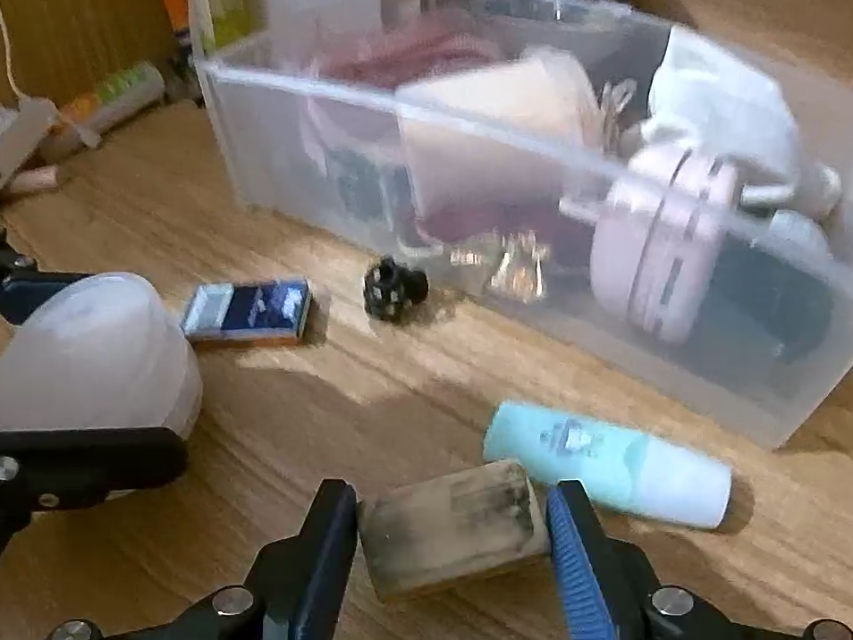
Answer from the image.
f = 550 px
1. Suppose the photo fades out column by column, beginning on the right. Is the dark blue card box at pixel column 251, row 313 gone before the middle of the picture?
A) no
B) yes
A
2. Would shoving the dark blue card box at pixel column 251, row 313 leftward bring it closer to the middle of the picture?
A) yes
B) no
B
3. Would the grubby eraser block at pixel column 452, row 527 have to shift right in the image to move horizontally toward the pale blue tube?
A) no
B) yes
B
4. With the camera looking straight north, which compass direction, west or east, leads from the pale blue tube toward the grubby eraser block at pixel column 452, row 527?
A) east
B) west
B
